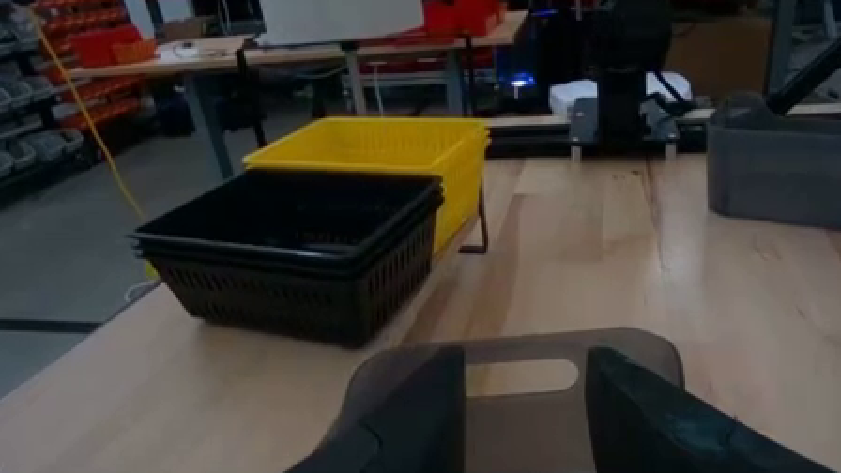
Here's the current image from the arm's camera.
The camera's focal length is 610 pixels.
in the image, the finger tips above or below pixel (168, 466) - above
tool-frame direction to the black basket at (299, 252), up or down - down
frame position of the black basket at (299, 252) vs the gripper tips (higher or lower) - higher
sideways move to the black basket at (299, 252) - left: 10.4cm
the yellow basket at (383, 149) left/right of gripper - left
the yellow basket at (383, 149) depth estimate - 50.8cm
